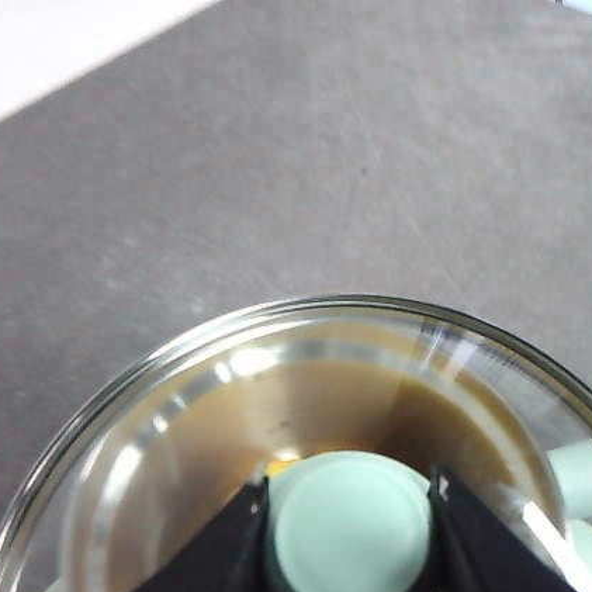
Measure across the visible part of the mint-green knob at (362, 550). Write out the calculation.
Actual size ≈ 2.7 cm
Edge pixels: (266, 552), (429, 549)
Apparent size = √((429 − 266)² + (552 − 549)²) = 163 px
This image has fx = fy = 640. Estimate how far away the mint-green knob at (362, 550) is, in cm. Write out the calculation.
Depth = focal length × actual size / apparent size = 640 × 2.7 / 163 = 10.6 cm
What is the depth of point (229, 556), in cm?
9.0
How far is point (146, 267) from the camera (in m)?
0.453
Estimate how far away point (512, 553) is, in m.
0.088
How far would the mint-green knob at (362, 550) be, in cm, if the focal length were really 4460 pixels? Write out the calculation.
Depth = focal length × actual size / apparent size = 4460 × 2.7 / 163 = 73.9 cm
